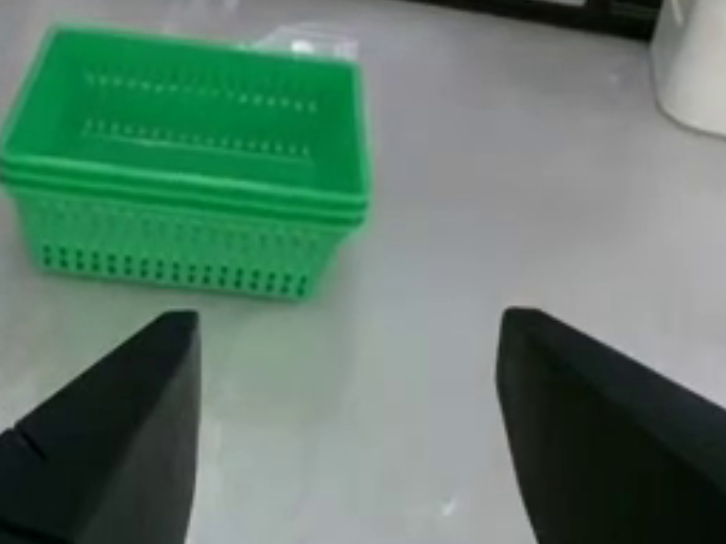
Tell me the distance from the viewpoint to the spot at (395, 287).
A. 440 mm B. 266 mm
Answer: A.
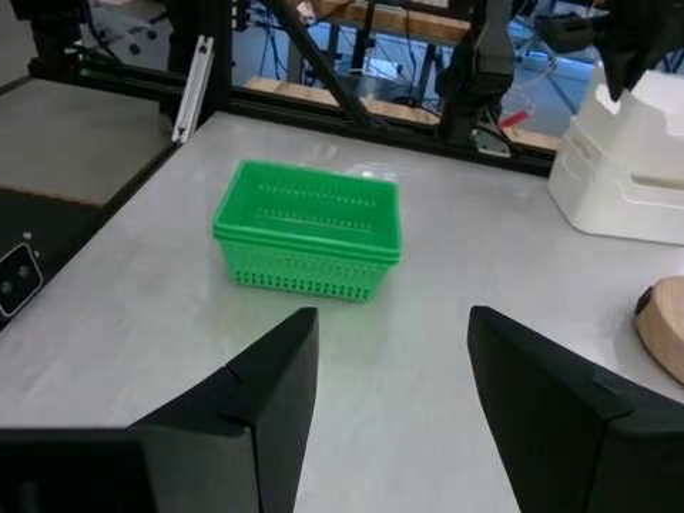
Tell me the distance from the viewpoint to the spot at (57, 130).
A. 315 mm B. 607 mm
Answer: B.
